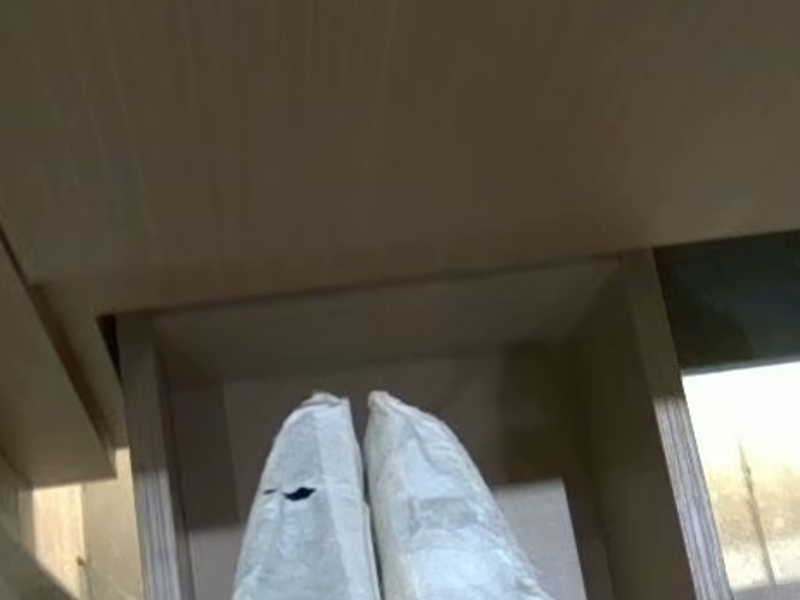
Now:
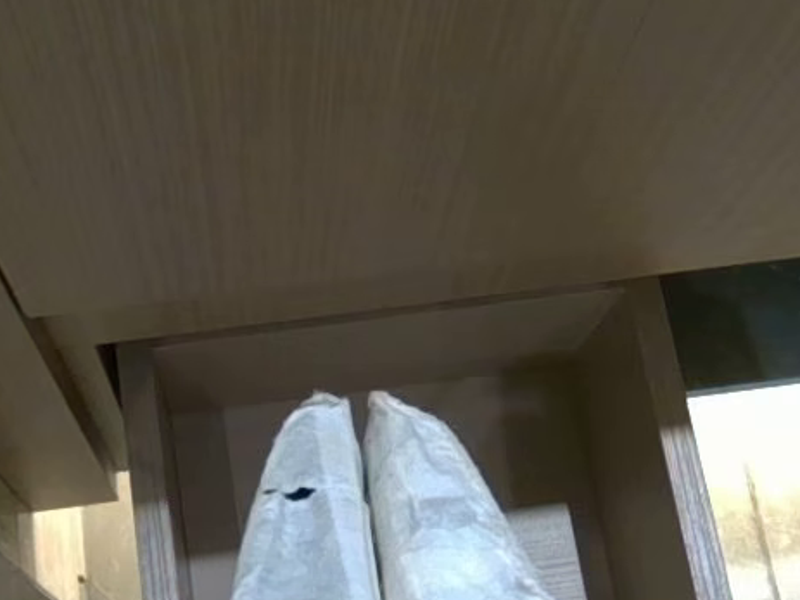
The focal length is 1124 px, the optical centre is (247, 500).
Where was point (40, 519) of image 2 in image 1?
[40, 497]
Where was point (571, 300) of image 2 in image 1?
[566, 274]
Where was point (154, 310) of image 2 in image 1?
[154, 279]
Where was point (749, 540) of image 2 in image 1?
[744, 522]
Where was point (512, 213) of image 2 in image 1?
[507, 179]
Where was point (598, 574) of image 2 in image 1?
[593, 549]
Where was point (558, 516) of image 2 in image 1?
[553, 491]
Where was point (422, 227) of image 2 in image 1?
[418, 192]
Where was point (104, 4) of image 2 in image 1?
out of view
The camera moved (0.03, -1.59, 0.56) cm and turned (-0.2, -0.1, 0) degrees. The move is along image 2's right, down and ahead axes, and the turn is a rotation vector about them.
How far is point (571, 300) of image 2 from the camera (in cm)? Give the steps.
Same point in image 1: (566, 274)
Lens distortion: small
Corrected for the turn = (566, 274) rotated by (0.2, 0.1, 0) degrees = (568, 270)
Shift in y = 270 - 300 = -30 px
Pixels from centre = 270 - 500 = -230 px
Depth = (focal length * move down - pixels from centre * move ahead) / shift = (1124 * (-1.59) - (-230) * 0.56) / (-30) = (-1787.16 - (-128.8)) / (-30) = -1658.36 / (-30) = 55.3 cm
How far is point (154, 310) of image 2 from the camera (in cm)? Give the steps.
Same point in image 1: (154, 279)
Lens distortion: small
Corrected for the turn = (154, 279) rotated by (0.2, 0.1, 0) degrees = (156, 275)
Shift in y = 275 - 310 = -35 px
Pixels from centre = 275 - 500 = -225 px
Depth = (focal length * move down - pixels from centre * move ahead) / shift = (1124 * (-1.59) - (-225) * 0.56) / (-35) = (-1787.16 - (-126)) / (-35) = -1661.16 / (-35) = 47.5 cm
